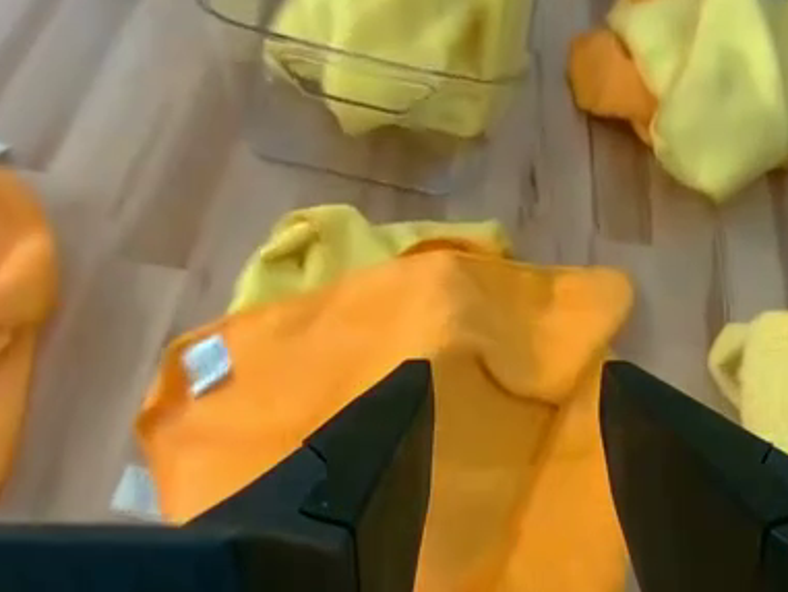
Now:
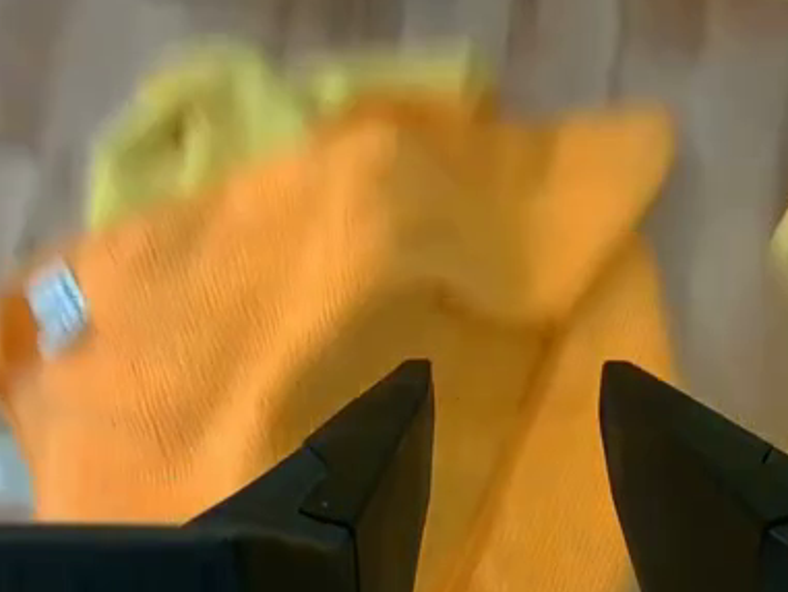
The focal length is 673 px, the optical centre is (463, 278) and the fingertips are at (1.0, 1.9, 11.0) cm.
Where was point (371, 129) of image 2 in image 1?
[437, 255]
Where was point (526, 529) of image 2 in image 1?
[540, 548]
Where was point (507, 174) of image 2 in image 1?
[523, 300]
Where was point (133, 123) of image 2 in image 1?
[276, 240]
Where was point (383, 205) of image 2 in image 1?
[445, 303]
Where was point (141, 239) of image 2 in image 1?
[277, 315]
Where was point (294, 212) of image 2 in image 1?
[386, 302]
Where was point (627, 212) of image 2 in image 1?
[607, 329]
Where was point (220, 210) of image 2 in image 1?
[333, 298]
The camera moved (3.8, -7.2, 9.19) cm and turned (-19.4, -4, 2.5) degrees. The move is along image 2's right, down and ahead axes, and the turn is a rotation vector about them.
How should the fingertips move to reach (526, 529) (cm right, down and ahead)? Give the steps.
Match in image 1: (540, 548)
Lens distortion: small
Corrected for the turn = (540, 548) rotated by (19.4, 4, -2.5) degrees = (588, 304)
Shift in y = 304 - 529 = -225 px
Pixels from centre = 304 - 278 = 26 px
Depth = (focal length × move down - pixels from centre × move ahead) / shift = (673 × (-7.2) - 26 × 9.19) / (-225) = (-4845.6 - 238.94) / (-225) = -5084.54 / (-225) = 22.6 cm
Right of the camera = (x - centre x) × depth / focal length = (526 - 463) × 22.6 / 673 = 2.1 cm
Down from the camera = (y - centre y) × depth / focal length = (529 - 278) × 22.6 / 673 = 8.4 cm
Offset = (right, down, depth) - fingertips = (2.1, 8.4, 22.6) - (1.0, 1.9, 11.0) = (1.1, 6.5, 11.6) cm
Between the fingers? no
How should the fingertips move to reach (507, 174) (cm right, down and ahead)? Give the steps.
Match in image 1: (523, 300)
Lens distortion: small
Corrected for the turn = (523, 300) rotated by (19.4, 4, -2.5) degrees = (571, 61)
Shift in y = 61 - 174 = -113 px
Pixels from centre = 61 - 278 = -217 px
Depth = (focal length × move down - pixels from centre × move ahead) / shift = (673 × (-7.2) - (-217) × 9.19) / (-113) = (-4845.6 - (-1994.23)) / (-113) = -2851.37 / (-113) = 25.2 cm
Right of the camera = (x - centre x) × depth / focal length = (507 - 463) × 25.2 / 673 = 1.6 cm
Down from the camera = (y - centre y) × depth / focal length = (174 - 278) × 25.2 / 673 = -3.9 cm
Offset = (right, down, depth) - fingertips = (1.6, -3.9, 25.2) - (1.0, 1.9, 11.0) = (0.6, -5.8, 14.2) cm
Between the fingers? no
